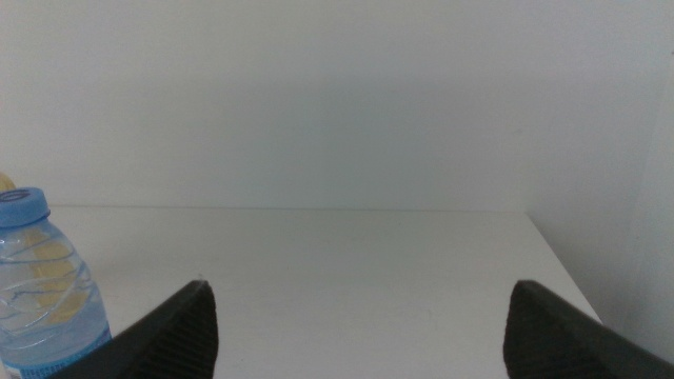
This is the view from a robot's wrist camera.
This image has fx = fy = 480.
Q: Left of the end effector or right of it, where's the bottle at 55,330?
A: Left
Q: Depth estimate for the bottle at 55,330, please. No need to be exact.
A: About 11 in
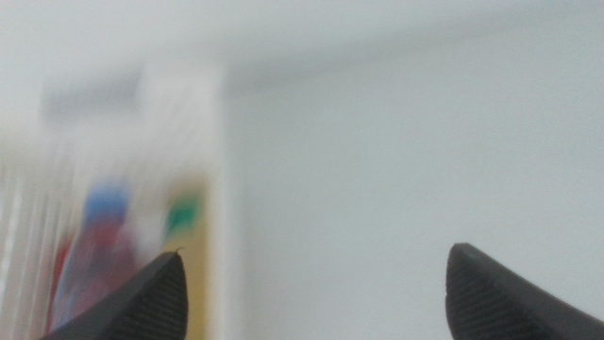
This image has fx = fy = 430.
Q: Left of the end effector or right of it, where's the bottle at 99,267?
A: Left
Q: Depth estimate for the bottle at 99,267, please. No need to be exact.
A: About 12 in
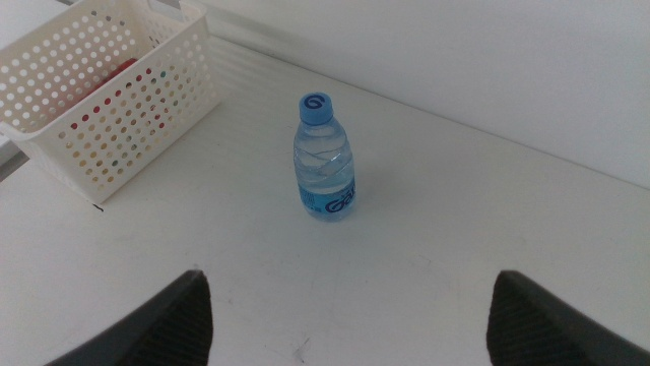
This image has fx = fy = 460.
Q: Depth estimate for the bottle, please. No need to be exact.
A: About 18 in
